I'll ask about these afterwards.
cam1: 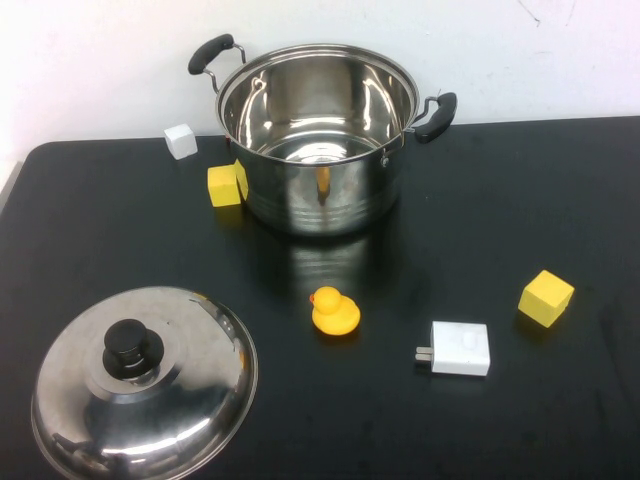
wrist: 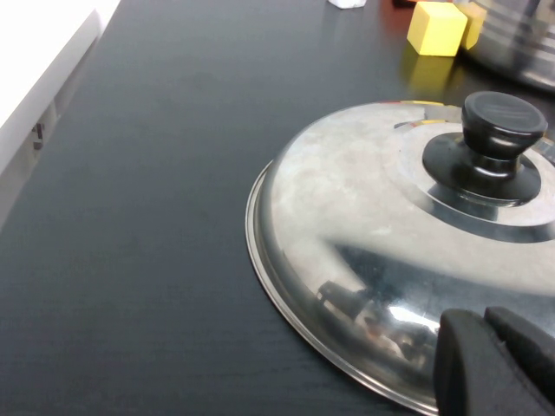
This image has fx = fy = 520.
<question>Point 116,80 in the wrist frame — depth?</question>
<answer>Estimated at 37.3 cm.</answer>
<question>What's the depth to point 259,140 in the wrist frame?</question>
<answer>Approximately 33.4 cm.</answer>
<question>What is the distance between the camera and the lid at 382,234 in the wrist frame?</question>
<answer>Roughly 21.5 cm.</answer>
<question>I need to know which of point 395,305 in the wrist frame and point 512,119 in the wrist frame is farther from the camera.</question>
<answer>That's point 512,119 in the wrist frame.</answer>
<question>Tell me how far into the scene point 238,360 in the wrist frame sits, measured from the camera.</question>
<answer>Estimated at 20.3 cm.</answer>
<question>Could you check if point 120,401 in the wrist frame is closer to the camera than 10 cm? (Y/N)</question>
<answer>N</answer>
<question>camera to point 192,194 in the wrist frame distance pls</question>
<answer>Around 28.1 cm.</answer>
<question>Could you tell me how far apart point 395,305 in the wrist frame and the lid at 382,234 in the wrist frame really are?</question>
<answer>Around 3.1 cm, point to point.</answer>
